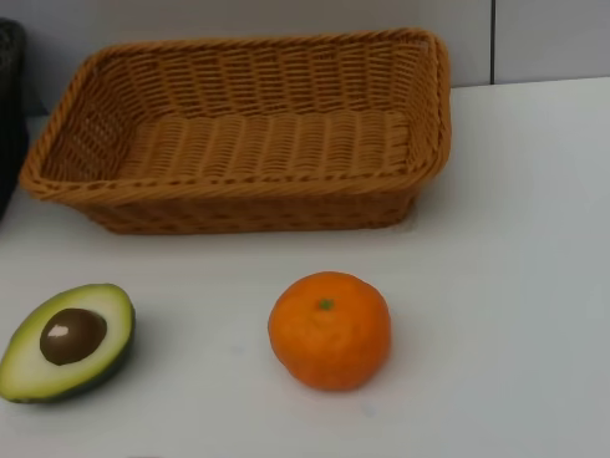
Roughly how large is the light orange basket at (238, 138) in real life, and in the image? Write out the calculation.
True size ~ 31.2 cm
Edge pixels: (32, 147), (451, 125)
Apparent size = sqrt((451 - 32)**2 + (147 - 125)**2) = 420 px
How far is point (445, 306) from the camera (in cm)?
49.9
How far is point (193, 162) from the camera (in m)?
0.638
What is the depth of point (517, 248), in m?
0.530
